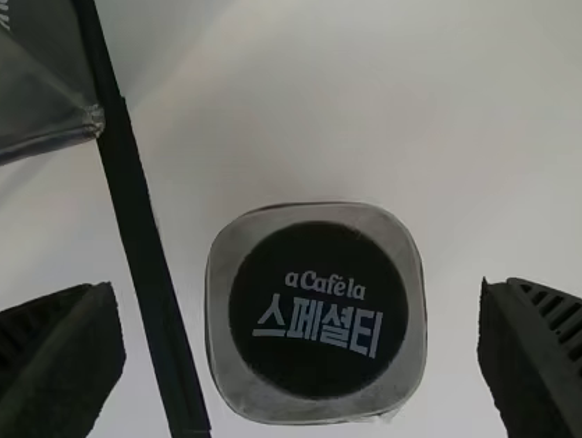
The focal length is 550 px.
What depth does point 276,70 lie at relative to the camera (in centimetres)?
30.0

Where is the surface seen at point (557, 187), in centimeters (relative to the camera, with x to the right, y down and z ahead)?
(14.3, -1.7, 28.3)

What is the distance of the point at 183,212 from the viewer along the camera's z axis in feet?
0.945

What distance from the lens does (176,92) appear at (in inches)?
11.81

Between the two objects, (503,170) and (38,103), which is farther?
(503,170)

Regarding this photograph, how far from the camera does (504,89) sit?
29.4 centimetres

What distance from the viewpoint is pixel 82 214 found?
0.952 feet

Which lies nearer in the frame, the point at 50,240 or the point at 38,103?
the point at 38,103

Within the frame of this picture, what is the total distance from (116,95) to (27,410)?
243 mm

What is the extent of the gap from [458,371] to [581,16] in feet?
0.686

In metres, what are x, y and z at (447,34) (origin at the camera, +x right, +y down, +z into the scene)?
(0.086, -0.101, 0.301)

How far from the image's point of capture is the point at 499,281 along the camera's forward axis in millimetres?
276

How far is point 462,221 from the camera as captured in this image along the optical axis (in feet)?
0.925

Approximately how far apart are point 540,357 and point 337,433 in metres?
0.200

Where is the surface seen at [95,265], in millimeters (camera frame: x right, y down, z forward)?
(-98, 24, 285)

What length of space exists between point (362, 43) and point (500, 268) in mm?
141

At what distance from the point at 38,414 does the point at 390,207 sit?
0.222m

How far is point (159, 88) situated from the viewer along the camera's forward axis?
0.987ft

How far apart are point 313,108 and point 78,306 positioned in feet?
0.690

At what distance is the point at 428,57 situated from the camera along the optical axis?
299 millimetres

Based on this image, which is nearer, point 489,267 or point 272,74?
point 489,267
